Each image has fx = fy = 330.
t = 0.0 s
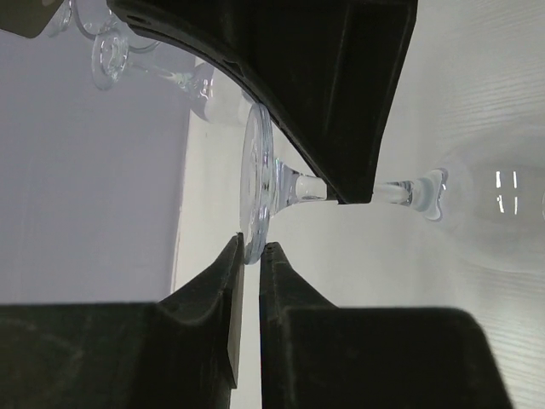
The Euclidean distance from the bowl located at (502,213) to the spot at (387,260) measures 114 mm.
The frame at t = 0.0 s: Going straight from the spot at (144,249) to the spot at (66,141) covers 212 mm.
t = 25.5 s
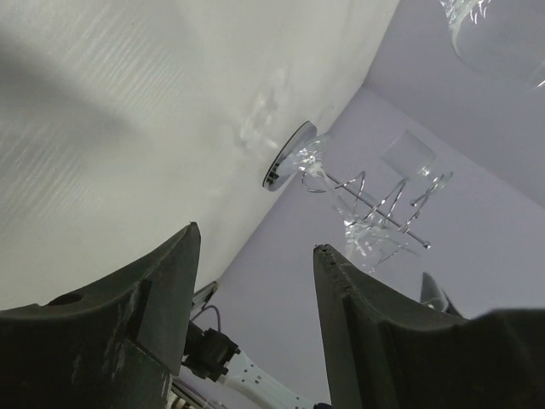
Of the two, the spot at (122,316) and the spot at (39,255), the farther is the spot at (39,255).
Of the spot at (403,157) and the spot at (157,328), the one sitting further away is the spot at (403,157).
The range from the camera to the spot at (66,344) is 48 mm.
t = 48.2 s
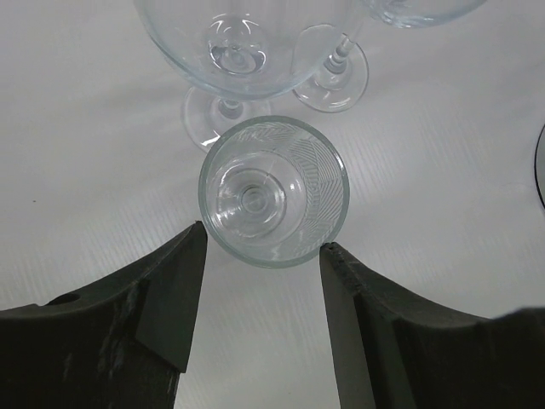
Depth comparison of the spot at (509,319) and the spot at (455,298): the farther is the spot at (455,298).
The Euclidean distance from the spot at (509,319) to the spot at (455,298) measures 283 mm.
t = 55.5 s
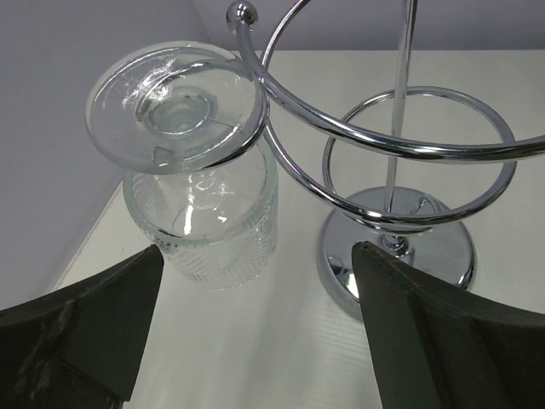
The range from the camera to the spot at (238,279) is 345 mm.
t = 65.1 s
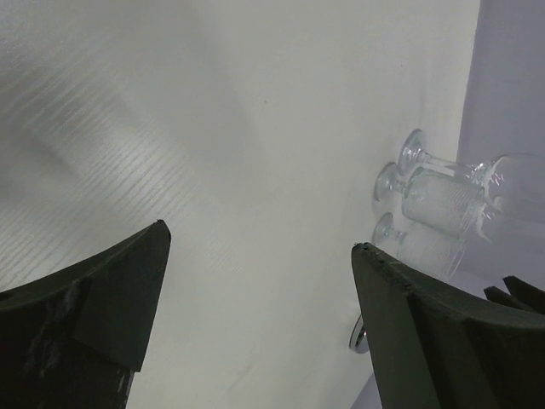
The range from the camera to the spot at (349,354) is 659 mm.
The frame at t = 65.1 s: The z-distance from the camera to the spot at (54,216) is 163 mm.
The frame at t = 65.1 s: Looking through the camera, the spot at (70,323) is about 78 mm away.
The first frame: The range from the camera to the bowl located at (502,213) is 289 mm.
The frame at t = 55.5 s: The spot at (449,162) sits 98 mm from the camera.
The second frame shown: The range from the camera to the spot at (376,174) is 983 mm.
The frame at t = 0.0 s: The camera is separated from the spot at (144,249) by 588 mm.
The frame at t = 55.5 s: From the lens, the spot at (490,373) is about 53 mm away.
